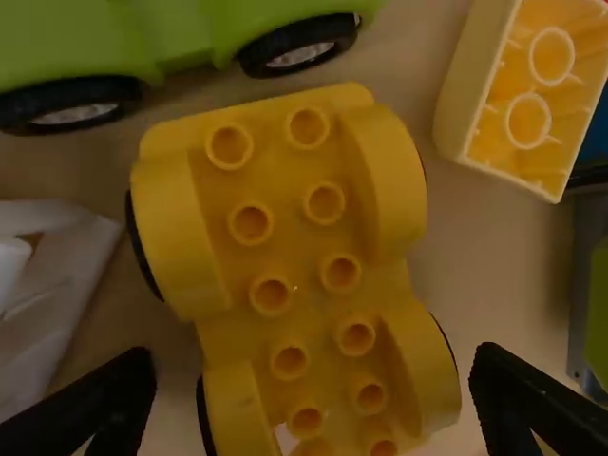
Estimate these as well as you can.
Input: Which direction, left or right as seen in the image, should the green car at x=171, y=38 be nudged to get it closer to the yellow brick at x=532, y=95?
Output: right
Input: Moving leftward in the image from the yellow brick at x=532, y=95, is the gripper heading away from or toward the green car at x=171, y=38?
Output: toward
